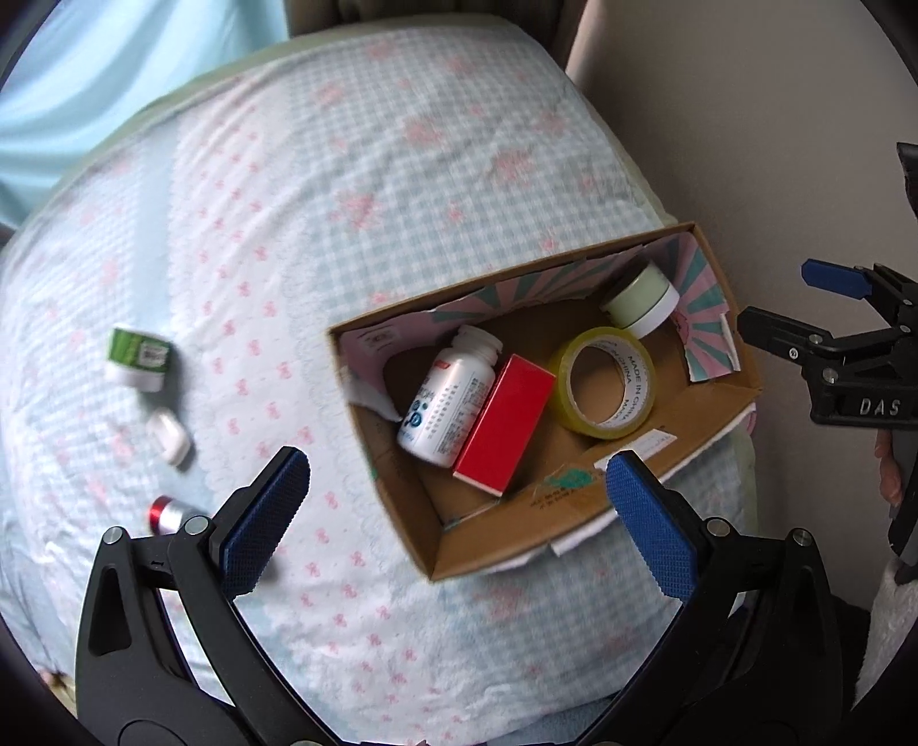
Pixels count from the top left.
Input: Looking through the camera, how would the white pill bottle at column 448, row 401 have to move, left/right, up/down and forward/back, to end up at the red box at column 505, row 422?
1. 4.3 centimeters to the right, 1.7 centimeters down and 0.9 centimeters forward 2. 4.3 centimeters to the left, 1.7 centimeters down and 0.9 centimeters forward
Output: 1.
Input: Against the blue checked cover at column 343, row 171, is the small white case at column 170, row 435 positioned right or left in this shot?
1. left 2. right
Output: 1.
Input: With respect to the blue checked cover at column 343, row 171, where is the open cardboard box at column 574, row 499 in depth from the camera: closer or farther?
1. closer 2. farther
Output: 1.
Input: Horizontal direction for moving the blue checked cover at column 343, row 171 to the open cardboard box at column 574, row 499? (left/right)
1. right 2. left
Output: 1.
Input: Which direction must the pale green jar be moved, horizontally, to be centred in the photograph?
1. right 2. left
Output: 2.
